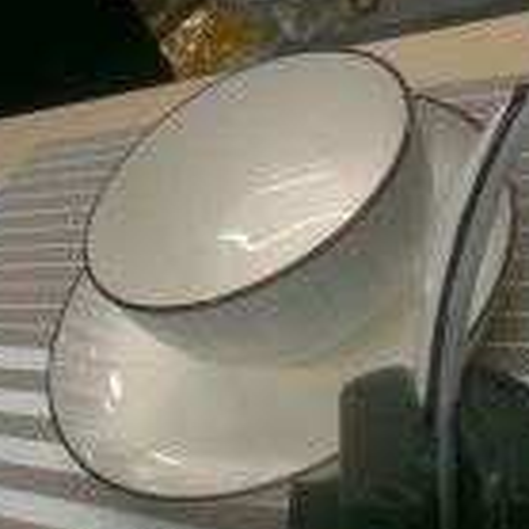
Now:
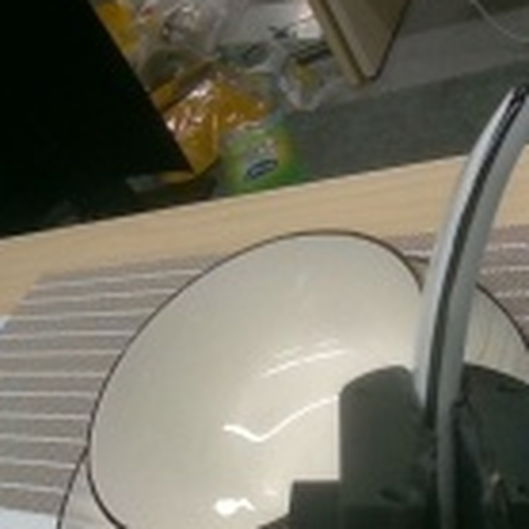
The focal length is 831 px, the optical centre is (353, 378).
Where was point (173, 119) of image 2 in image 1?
[166, 47]
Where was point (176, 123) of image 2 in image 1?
[169, 51]
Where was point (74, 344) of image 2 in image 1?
[69, 201]
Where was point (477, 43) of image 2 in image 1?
out of view
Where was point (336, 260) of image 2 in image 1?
[327, 75]
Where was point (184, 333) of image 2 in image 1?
[180, 147]
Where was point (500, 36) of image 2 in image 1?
out of view
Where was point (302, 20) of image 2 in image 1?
out of view
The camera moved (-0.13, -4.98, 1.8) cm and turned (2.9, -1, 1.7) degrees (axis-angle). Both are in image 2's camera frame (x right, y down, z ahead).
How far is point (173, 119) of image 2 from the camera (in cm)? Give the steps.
Match in image 1: (166, 47)
Lens distortion: small
With the camera's turn undone = (166, 47) rotated by (-2.9, 1, -1.7) degrees = (176, 101)
Shift in y = 101 − 119 = -18 px
Pixels from centre = 101 − 378 = -277 px
Depth = (focal length × move down − pixels from centre × move ahead) / shift = (831 × (-4.98) − (-277) × 1.8) / (-18) = (-4138.38 − (-498.6)) / (-18) = -3639.78 / (-18) = 202.2 cm
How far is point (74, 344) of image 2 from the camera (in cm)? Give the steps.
Match in image 1: (69, 201)
Lens distortion: small
With the camera's turn undone = (69, 201) rotated by (-2.9, 1, -1.7) degrees = (83, 254)
Shift in y = 254 − 344 = -90 px
Pixels from centre = 254 − 378 = -124 px
Depth = (focal length × move down − pixels from centre × move ahead) / shift = (831 × (-4.98) − (-124) × 1.8) / (-90) = (-4138.38 − (-223.2)) / (-90) = -3915.18 / (-90) = 43.5 cm
